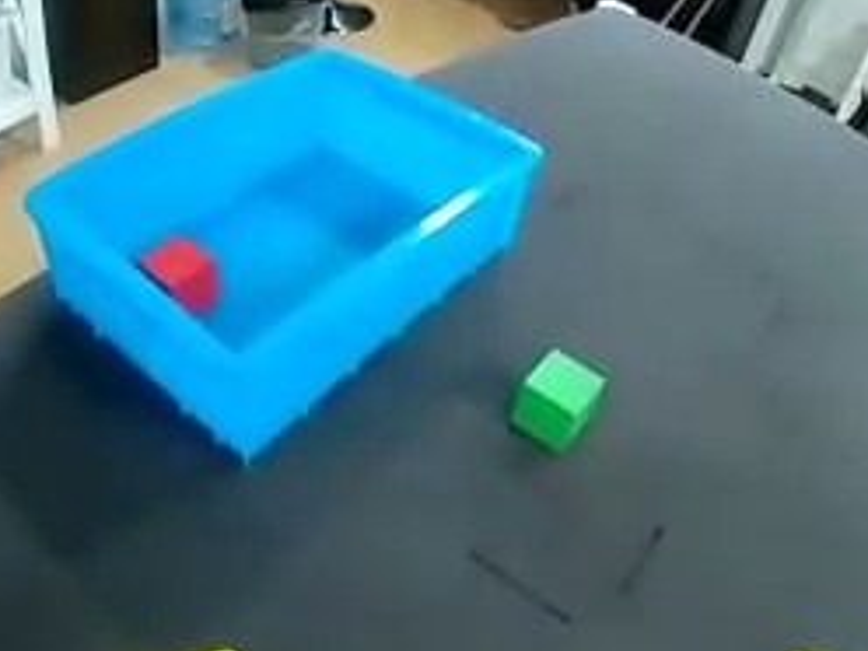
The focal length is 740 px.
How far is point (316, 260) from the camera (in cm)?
39.6
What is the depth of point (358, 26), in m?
2.180
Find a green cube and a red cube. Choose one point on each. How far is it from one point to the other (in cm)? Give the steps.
Green cube: pixel (558, 397), depth ~ 33.5 cm
Red cube: pixel (176, 260), depth ~ 33.2 cm
Offset across the image ~ 19.7 cm
Depth offset = 33.5 - 33.2 = 0.3 cm
Total distance = sqrt(offset across the image**2 + depth offset**2) = sqrt(19.7**2 + 0.3**2) = 19.7 cm
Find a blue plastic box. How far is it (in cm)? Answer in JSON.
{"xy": [341, 187], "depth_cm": 44.1}
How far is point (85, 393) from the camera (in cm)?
31.2
